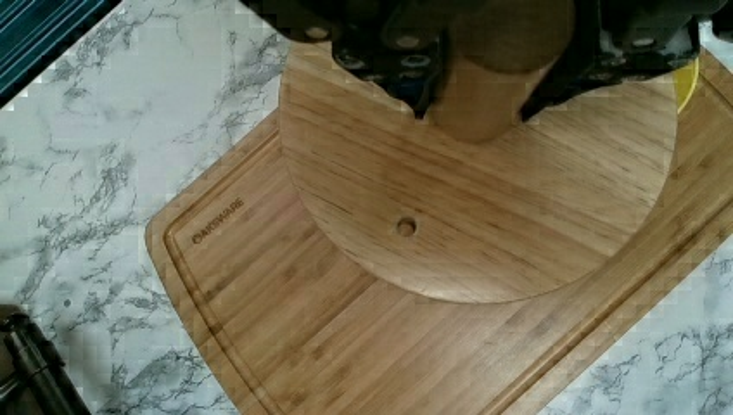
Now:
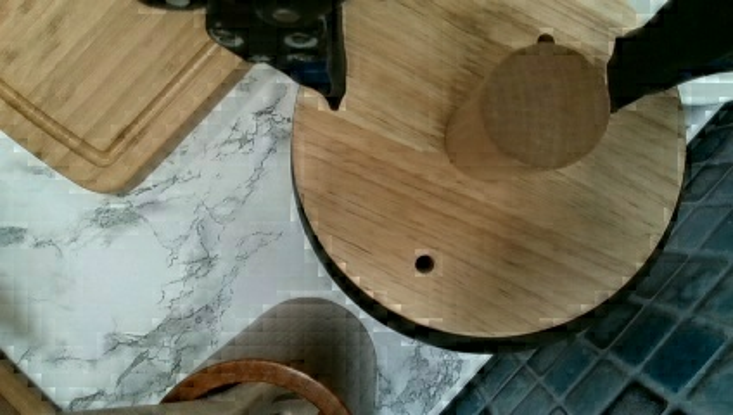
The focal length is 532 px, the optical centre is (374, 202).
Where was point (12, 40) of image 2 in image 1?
[302, 382]
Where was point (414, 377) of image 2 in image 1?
out of view
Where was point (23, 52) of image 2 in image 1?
[310, 395]
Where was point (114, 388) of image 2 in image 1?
out of view
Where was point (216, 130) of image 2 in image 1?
out of view
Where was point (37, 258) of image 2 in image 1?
out of view
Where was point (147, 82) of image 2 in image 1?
out of view
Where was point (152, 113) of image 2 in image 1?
out of view
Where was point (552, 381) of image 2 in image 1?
out of view
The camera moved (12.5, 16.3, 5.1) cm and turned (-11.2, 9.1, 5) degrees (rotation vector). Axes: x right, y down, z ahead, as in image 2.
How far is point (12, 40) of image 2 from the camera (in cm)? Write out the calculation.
In image 1: (302, 382)
Lens distortion: small
Without the rotation = (302, 382) rotated by (11.2, -9.1, -5) degrees = (230, 285)
Shift in y = 285 - 40 = 245 px
Pixels from centre = 285 - 202 = 83 px
Depth = (focal length * move down - pixels from centre * move ahead) / shift = (532 * 16.3 - 83 * 5.1) / 245 = (8671.6 - 423.3) / 245 = 8248.3 / 245 = 33.7 cm
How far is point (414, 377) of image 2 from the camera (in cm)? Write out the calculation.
In image 1: out of view, so can't triangulate
Estimated depth: about 34.9 cm
